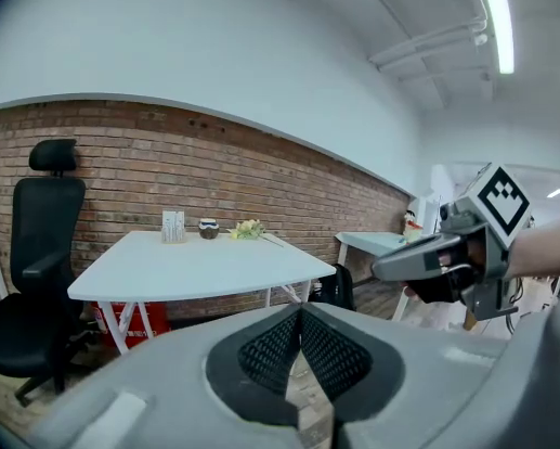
The depth of the spot at pixel (x=409, y=206) is 240.1 cm.
Along the camera's viewing axis, the spot at pixel (x=408, y=204) is 239.6 cm out.
A string stretched from the spot at pixel (x=347, y=337) to the spot at pixel (x=221, y=201) would measure 106.1 cm.
